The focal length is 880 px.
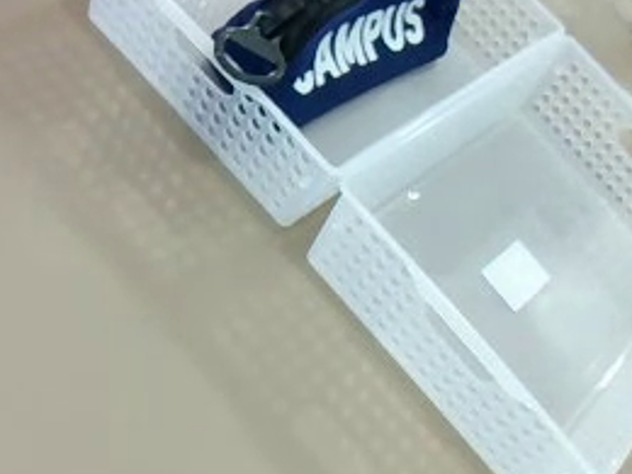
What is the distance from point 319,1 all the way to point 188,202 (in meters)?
0.142

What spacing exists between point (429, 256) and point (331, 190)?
0.327 feet

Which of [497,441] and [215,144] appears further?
[215,144]

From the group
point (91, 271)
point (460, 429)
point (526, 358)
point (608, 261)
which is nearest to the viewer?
point (91, 271)

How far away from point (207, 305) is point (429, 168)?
198 mm

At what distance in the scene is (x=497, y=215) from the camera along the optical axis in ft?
2.010

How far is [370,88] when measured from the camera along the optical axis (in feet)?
2.050

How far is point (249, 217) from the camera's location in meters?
0.520

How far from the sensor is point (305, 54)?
52.0 centimetres

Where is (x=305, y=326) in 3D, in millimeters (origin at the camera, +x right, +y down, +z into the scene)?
(-6, 51, 496)

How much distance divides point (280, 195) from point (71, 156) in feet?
0.401

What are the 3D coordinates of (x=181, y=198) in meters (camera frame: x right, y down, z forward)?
(-0.078, -0.023, 0.507)

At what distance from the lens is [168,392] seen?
0.440 meters

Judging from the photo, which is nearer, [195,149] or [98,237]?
[98,237]

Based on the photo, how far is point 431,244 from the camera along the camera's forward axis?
1.864ft

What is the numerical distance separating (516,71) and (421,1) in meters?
0.090

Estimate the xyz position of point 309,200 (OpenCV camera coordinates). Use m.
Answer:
(-0.003, -0.021, 0.500)

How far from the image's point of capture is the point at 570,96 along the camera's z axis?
656 millimetres

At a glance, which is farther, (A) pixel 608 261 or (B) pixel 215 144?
(A) pixel 608 261

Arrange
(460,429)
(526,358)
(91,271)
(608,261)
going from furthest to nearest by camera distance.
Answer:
(608,261)
(526,358)
(460,429)
(91,271)

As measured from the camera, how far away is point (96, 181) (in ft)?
1.604

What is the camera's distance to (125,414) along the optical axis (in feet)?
1.388

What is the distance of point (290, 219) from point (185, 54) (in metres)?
0.115
